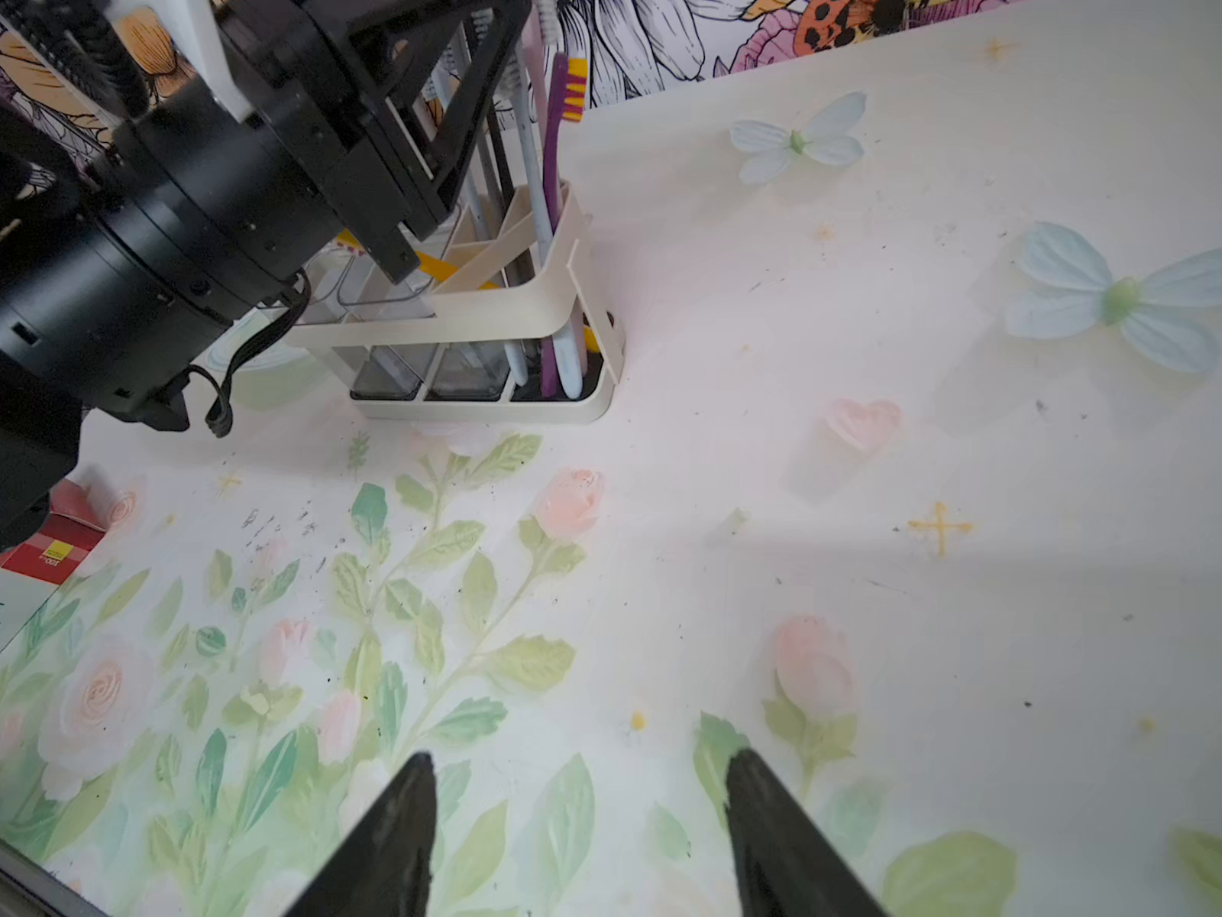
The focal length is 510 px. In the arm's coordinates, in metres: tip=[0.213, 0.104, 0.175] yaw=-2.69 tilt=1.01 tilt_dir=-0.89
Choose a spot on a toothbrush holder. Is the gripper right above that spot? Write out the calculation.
Toothbrush holder: at (496, 306)
Going straight down, the gripper lands at: (706, 780)
Error right in the picture: about -0.076 m
Error up in the picture: about 0.208 m
Picture right, in the arm's axes = (cos(yaw), sin(yaw)) = (cos(-2.69), sin(-2.69)) = (-0.900, -0.436)
Picture up, in the arm's axes = (-sin(yaw), cos(yaw)) = (0.436, -0.900)
Move = error right * picture right + error up * picture up = -0.076 * (-0.900, -0.436) + 0.208 * (0.436, -0.900) = (0.159, -0.154) m
Goal = tip + move = (0.213, 0.104) + (0.159, -0.154) = (0.372, -0.050) m
Length of the move = sqrt(0.159^2 + (-0.154)^2) = 0.221 m
Lined up (within 0.02 m)? 0.221 >= 0.02, so no
